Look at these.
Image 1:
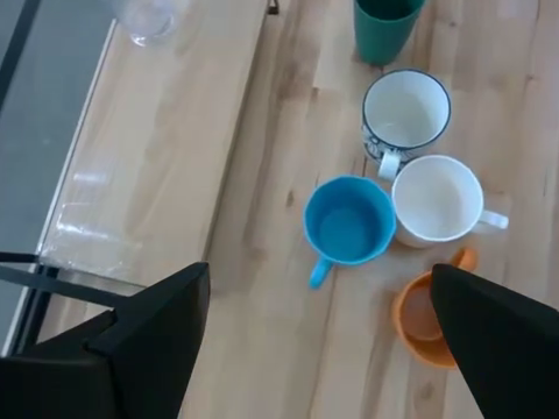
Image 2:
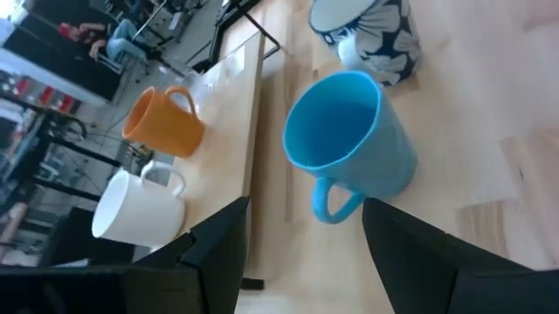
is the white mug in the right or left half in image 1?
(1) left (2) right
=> (2)
